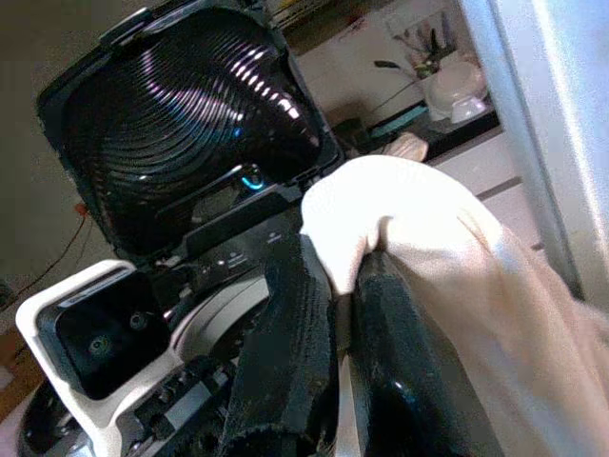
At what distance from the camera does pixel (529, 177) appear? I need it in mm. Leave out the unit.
285
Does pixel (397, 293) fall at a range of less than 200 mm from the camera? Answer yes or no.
Yes.
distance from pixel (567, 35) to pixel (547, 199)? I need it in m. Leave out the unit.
0.120
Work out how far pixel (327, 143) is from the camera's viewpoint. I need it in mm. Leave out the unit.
700
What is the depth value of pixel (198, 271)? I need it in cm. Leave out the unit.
77.5
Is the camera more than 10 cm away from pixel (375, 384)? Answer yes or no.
No.
